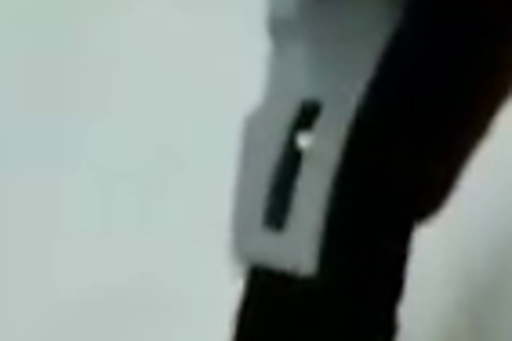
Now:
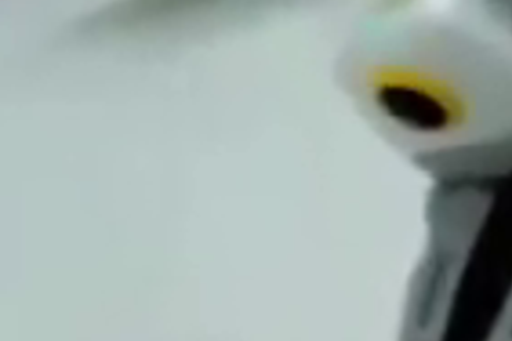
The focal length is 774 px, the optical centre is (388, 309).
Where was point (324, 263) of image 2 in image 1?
[13, 248]
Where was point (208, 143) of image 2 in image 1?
out of view
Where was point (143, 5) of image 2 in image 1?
out of view
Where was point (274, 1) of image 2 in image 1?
out of view
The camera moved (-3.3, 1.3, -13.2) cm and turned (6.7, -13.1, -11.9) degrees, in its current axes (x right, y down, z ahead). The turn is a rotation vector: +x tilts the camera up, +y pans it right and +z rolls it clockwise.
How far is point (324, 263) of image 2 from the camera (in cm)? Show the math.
Match in image 1: (13, 248)
Lens distortion: too large to triangulate
Depth ≈ 39.9 cm
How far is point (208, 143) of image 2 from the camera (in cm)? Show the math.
Match in image 1: out of view, so can't triangulate
Depth ≈ 52.6 cm
